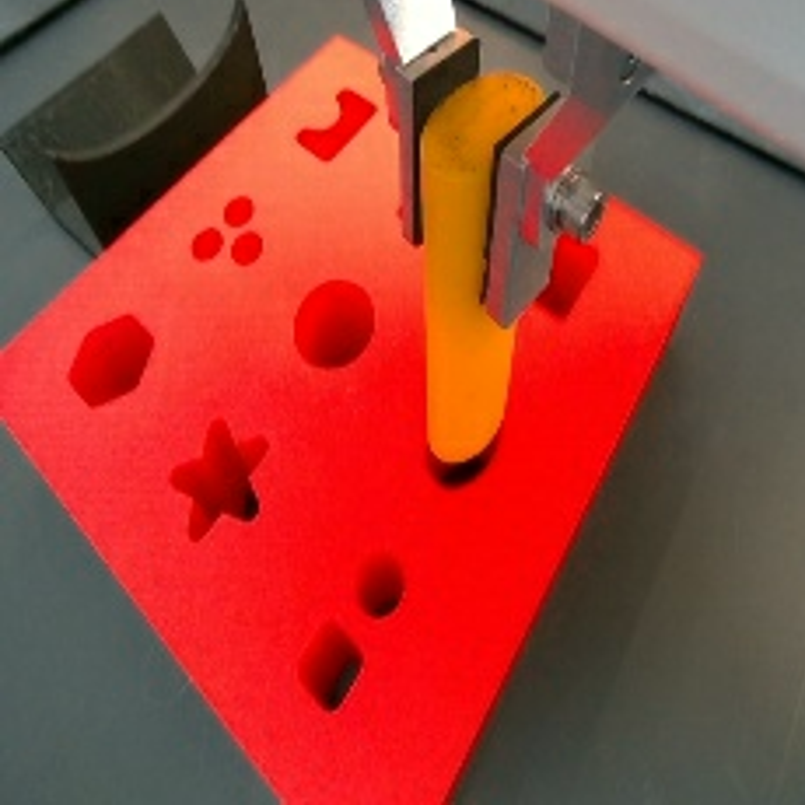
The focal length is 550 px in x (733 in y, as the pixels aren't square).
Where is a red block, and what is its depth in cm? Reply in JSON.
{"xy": [243, 453], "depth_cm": 21.7}
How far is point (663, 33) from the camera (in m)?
0.068
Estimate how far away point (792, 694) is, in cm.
21.8
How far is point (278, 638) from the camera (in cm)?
18.3
